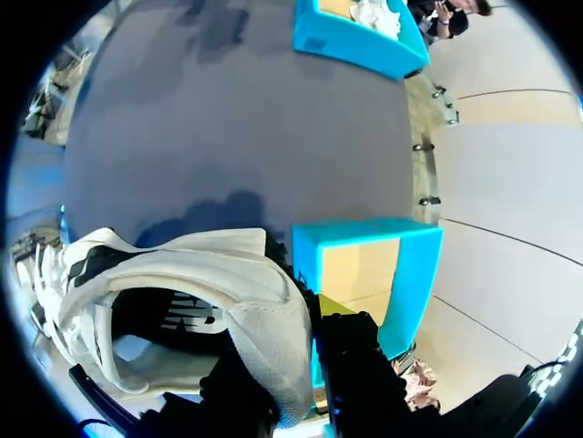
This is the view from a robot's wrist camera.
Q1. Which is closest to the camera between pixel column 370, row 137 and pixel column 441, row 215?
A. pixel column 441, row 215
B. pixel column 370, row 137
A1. B. pixel column 370, row 137

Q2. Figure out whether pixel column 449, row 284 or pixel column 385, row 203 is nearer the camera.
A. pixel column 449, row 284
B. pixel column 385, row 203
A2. B. pixel column 385, row 203

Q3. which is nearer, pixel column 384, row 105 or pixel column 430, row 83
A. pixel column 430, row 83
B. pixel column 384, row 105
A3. B. pixel column 384, row 105

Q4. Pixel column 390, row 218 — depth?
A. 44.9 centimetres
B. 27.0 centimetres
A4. A. 44.9 centimetres

